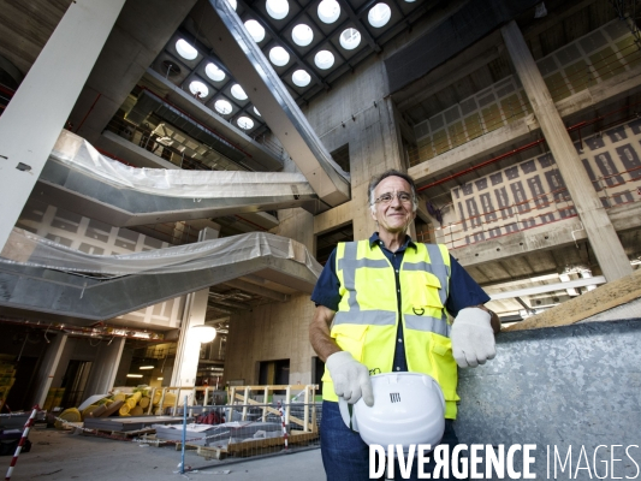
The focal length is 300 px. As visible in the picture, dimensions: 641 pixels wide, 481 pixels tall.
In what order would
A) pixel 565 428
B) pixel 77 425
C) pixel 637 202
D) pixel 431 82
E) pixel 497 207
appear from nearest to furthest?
1. pixel 565 428
2. pixel 637 202
3. pixel 77 425
4. pixel 497 207
5. pixel 431 82

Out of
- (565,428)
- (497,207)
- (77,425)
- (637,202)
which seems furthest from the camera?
(497,207)

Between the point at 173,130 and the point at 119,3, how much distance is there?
8.65m

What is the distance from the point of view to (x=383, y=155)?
12072 millimetres

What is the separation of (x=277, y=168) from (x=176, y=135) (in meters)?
5.23

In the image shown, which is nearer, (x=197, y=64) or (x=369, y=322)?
(x=369, y=322)

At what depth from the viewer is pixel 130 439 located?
7.05 m

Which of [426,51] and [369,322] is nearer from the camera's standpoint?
[369,322]

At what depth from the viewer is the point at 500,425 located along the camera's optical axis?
127 cm

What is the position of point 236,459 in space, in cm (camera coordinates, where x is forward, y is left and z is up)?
(481, 135, -352)

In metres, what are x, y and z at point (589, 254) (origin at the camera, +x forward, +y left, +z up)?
(8.83, -7.94, -0.41)

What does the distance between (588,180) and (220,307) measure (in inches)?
663

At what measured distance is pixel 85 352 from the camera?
13054mm

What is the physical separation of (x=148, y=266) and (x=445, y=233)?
10.4 metres

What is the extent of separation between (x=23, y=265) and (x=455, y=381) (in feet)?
22.9

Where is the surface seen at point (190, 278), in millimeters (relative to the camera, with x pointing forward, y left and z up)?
(7425, 3210, -935)

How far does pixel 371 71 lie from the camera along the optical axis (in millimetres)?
14337

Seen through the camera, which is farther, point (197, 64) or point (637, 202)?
point (197, 64)

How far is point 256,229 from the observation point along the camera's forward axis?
50.5ft

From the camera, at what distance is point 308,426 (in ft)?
23.0

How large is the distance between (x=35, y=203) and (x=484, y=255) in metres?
13.9

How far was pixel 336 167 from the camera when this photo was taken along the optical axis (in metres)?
12.3

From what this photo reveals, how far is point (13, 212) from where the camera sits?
4565mm
